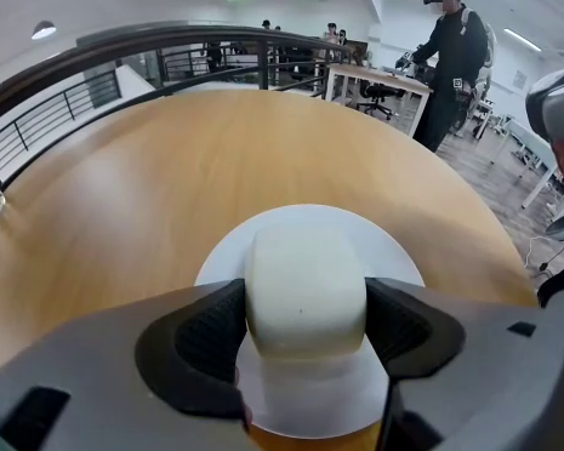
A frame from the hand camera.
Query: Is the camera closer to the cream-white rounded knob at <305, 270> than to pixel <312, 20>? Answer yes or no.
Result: Yes
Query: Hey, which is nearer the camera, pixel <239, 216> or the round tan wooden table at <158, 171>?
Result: pixel <239, 216>
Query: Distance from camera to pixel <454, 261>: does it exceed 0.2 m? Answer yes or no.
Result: No
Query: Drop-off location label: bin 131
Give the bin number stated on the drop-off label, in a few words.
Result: Bin 131
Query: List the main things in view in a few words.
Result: Gripper, cream block, white plate, table, railing, people
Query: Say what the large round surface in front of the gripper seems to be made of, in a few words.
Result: Wood or wood-look laminate
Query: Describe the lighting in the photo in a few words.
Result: Bright indoor lighting
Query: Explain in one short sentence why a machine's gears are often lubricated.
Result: Lubrication reduces friction and wear between the gear teeth.
